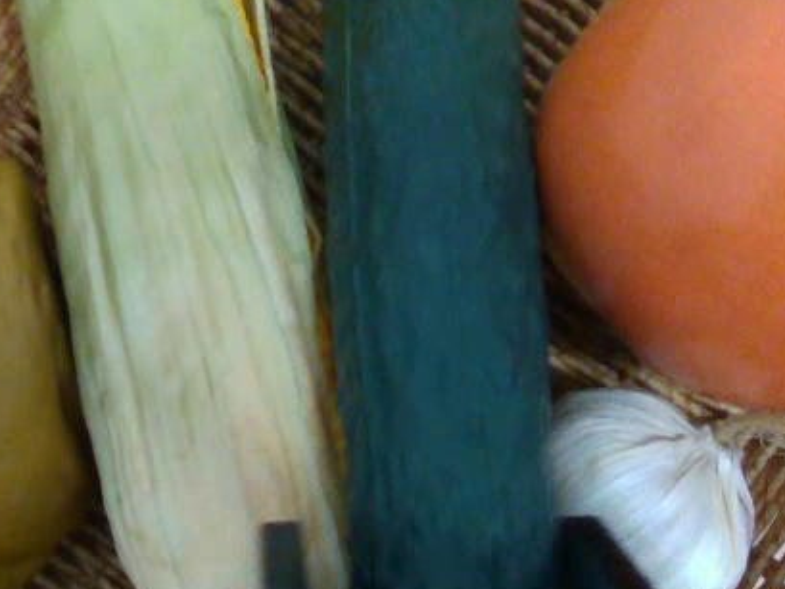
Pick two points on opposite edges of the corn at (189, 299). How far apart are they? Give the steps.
True size ≈ 4.7 cm
Edges: (70, 319), (314, 279)
Size in pixels = sqrt((314 - 70)^2 + (319 - 279)^2) = 247 px
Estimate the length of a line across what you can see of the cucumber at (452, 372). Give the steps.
True size ≈ 3.6 cm
Edges: (338, 380), (548, 366)
Size in pixels = sqrt((548 - 338)^2 + (380 - 366)^2) = 210 px
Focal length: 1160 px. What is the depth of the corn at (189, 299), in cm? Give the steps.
Distance = focal length * true size / size in pixels = 1160 * 4.7 / 247 = 22.1 cm
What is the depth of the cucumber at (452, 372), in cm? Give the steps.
Distance = focal length * true size / size in pixels = 1160 * 3.6 / 210 = 19.9 cm
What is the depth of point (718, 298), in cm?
19.6
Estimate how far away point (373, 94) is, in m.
0.211
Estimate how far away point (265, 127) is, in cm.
22.6
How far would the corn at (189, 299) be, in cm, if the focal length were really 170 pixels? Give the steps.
Distance = focal length * true size / size in pixels = 170 * 4.7 / 247 = 3.2 cm
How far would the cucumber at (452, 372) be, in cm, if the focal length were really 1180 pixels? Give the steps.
Distance = focal length * true size / size in pixels = 1180 * 3.6 / 210 = 20.2 cm
